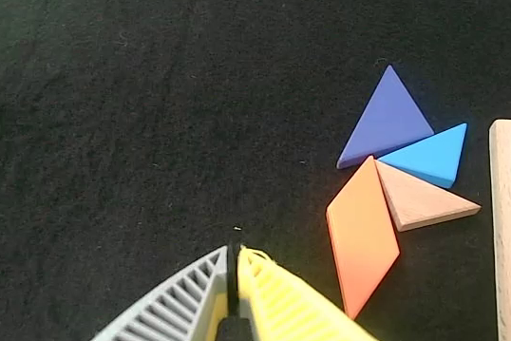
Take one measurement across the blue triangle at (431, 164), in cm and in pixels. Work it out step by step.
Actual size: about 2.3 cm
Edge pixels: (421, 139), (441, 187)
Size in the image = sqrt((441 - 421)^2 + (187 - 139)^2) = 52 px
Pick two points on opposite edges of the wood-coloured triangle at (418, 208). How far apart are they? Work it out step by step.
Actual size: about 2.2 cm
Edge pixels: (409, 229), (429, 183)
Size in the image = sqrt((429 - 409)^2 + (229 - 183)^2) = 50 px
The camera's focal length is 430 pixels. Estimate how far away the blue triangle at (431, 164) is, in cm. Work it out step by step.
Distance = focal length * actual size / size in the image = 430 * 2.3 / 52 = 19.0 cm
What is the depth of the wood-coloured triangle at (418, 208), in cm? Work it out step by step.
Distance = focal length * actual size / size in the image = 430 * 2.2 / 50 = 18.9 cm
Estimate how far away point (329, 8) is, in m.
0.252
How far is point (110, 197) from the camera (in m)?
0.202
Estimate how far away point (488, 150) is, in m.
0.197
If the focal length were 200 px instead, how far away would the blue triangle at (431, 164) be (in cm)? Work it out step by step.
Distance = focal length * actual size / size in the image = 200 * 2.3 / 52 = 8.8 cm
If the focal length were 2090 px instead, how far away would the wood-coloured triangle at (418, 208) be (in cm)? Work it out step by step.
Distance = focal length * actual size / size in the image = 2090 * 2.2 / 50 = 92.0 cm
